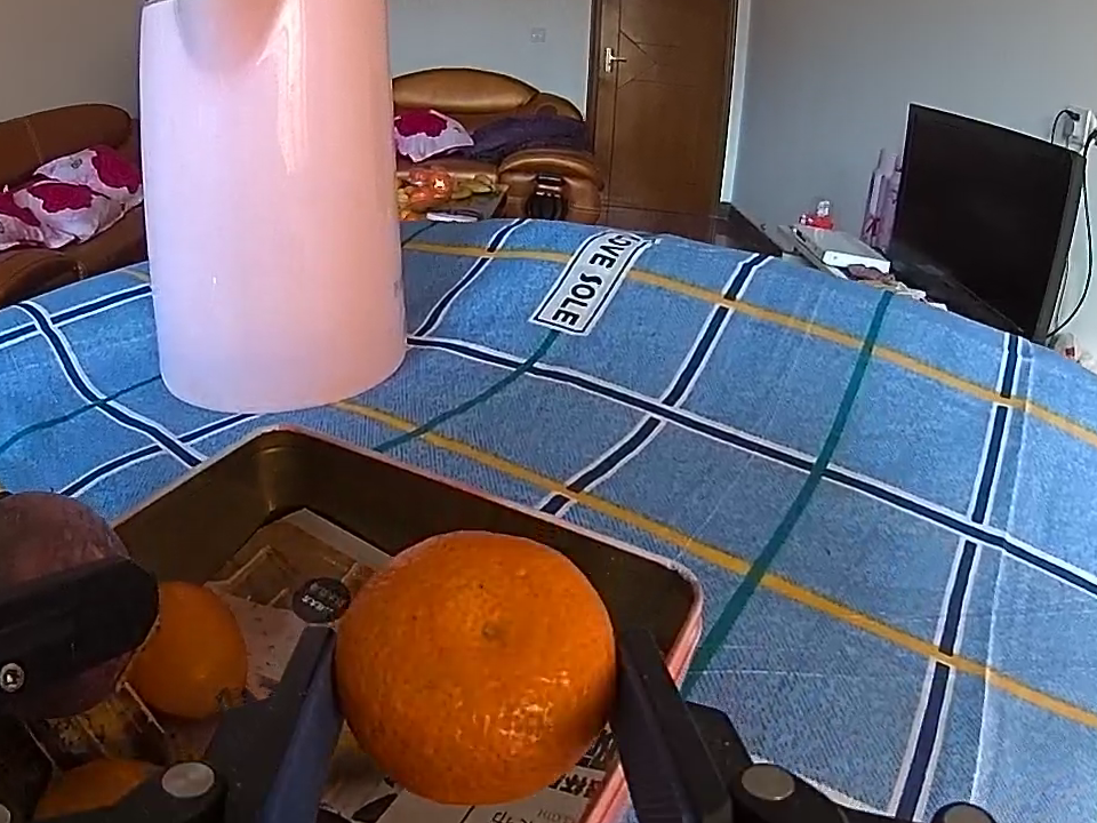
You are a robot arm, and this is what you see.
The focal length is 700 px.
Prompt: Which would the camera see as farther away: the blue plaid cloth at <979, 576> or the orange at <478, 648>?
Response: the blue plaid cloth

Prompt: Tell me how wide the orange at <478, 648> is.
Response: 44 millimetres

